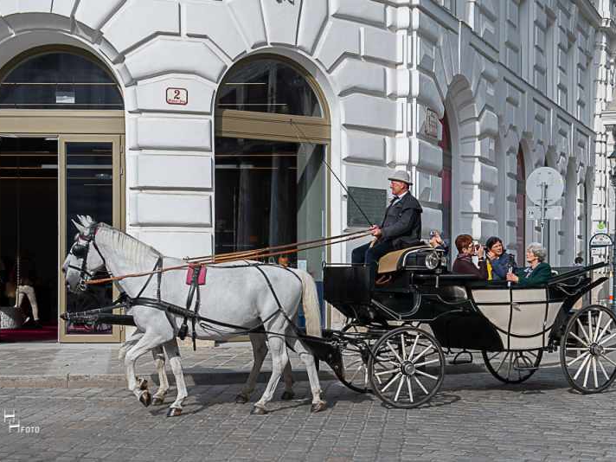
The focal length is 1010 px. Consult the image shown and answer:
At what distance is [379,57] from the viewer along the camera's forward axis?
1622 cm

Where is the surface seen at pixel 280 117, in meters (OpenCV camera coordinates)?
(-0.42, -1.76, 15.55)

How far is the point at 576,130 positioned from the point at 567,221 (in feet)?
9.90

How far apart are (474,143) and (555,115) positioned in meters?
8.91

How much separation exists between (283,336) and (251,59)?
685 cm

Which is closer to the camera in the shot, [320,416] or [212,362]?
[320,416]

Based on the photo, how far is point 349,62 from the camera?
1577cm

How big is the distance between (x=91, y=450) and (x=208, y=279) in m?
2.16

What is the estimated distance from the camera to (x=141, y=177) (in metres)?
14.1

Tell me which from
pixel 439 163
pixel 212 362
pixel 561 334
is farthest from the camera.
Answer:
pixel 439 163

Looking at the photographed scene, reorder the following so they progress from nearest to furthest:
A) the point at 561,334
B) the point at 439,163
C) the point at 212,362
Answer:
the point at 561,334 < the point at 212,362 < the point at 439,163

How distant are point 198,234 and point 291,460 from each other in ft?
24.1

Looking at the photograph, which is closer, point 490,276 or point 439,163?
point 490,276

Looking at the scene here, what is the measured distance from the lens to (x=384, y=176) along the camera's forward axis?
643 inches

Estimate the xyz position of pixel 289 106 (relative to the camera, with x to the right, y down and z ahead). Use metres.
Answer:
(-0.29, -1.94, 15.72)

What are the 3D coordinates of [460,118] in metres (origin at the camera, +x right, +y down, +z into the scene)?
(3.06, -2.24, 20.13)

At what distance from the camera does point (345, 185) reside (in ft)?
51.2

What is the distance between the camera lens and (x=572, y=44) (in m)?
31.1

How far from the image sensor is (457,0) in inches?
771

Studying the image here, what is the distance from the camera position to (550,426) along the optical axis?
878 cm

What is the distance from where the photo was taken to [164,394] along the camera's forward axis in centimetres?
967

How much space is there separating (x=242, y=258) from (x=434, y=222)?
26.4ft

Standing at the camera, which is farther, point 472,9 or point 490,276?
point 472,9
